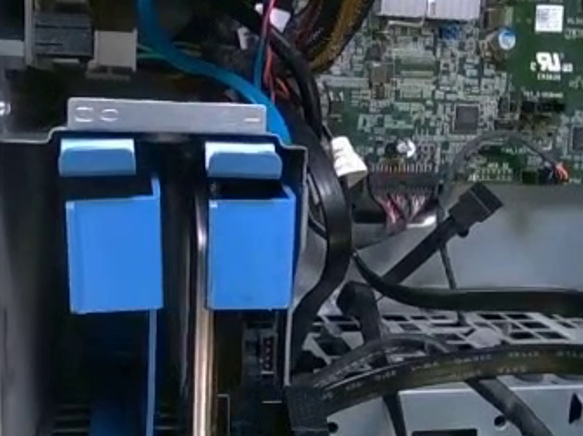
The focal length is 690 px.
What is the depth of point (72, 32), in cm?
16.2
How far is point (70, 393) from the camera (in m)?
0.275
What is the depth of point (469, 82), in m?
0.299
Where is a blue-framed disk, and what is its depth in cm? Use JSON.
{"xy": [253, 245], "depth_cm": 15.7}
